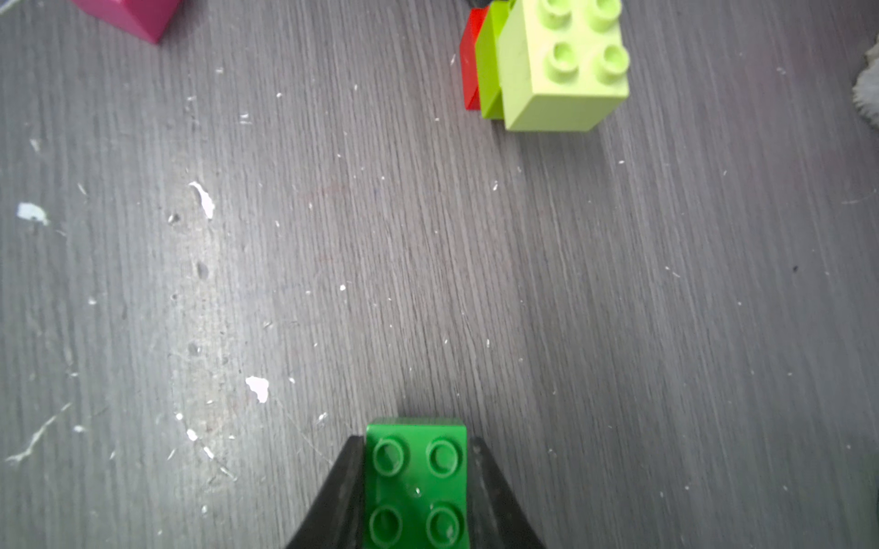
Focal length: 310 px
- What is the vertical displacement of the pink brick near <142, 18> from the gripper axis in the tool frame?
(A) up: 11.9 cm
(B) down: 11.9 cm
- A
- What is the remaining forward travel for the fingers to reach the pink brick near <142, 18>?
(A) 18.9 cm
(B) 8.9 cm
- B
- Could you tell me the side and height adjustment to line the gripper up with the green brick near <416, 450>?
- Left: 0.4 cm, up: 0.3 cm
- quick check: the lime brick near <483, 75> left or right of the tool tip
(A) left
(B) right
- B
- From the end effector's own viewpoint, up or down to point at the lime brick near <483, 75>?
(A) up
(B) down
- A
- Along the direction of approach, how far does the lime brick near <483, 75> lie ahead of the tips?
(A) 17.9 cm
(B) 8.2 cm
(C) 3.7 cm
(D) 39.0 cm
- B
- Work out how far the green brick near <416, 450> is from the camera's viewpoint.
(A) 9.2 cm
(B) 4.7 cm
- A
